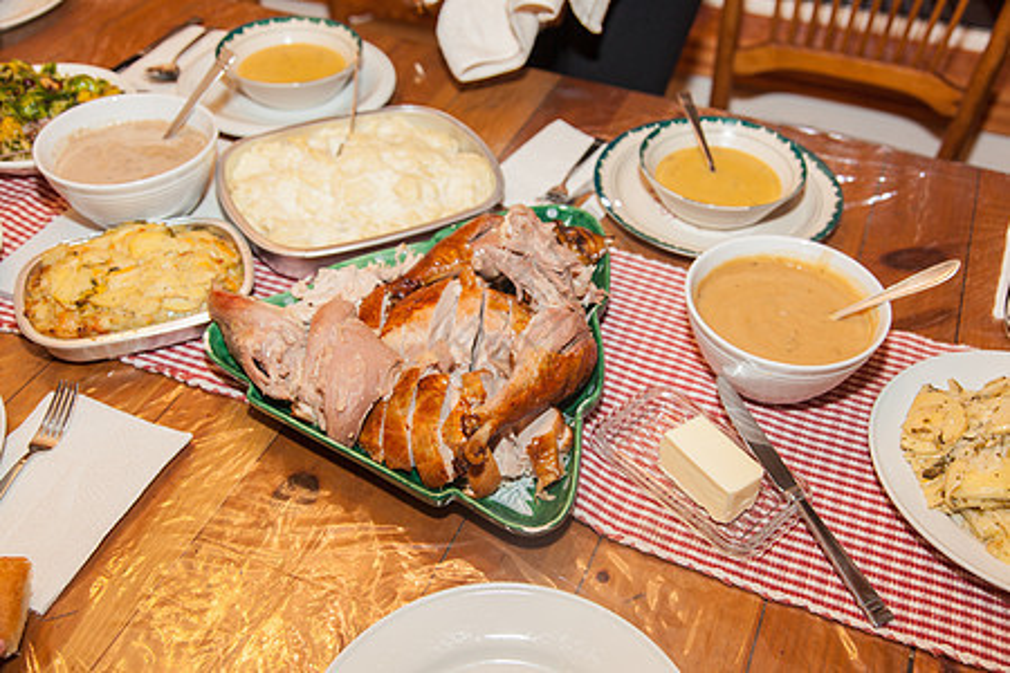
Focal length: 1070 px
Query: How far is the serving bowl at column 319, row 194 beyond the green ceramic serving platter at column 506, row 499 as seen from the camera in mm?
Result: 269
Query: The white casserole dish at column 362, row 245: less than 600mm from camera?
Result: nope
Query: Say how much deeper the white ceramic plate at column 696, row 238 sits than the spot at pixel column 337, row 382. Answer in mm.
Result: 264
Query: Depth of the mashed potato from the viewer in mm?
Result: 1201
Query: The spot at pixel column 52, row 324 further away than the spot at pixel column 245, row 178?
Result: nope
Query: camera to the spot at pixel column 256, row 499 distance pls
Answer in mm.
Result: 967
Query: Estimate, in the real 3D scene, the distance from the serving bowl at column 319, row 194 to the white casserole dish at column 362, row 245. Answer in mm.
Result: 137
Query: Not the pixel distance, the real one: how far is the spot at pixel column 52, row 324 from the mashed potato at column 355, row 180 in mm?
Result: 354
